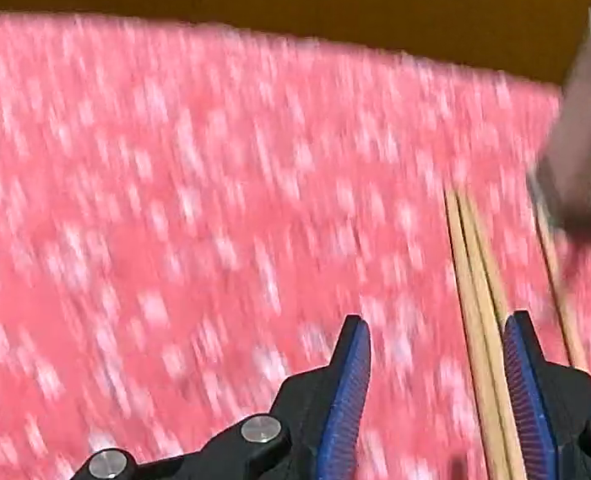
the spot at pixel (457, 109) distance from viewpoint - 326 millimetres
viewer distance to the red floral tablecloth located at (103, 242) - 236 millimetres
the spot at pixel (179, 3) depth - 1341 millimetres
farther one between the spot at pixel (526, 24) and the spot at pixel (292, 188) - the spot at pixel (526, 24)
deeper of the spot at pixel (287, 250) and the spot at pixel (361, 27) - the spot at pixel (361, 27)
